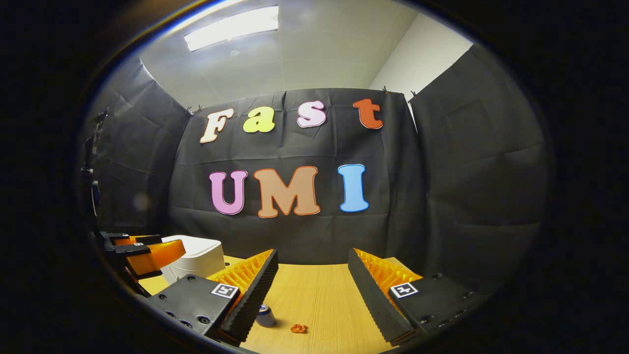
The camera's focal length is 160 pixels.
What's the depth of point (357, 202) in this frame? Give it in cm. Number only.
83

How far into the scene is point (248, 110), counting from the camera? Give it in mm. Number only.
1023

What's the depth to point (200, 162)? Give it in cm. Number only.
94

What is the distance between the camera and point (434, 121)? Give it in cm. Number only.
73

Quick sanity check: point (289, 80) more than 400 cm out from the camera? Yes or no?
No

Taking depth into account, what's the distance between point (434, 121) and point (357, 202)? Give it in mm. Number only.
828

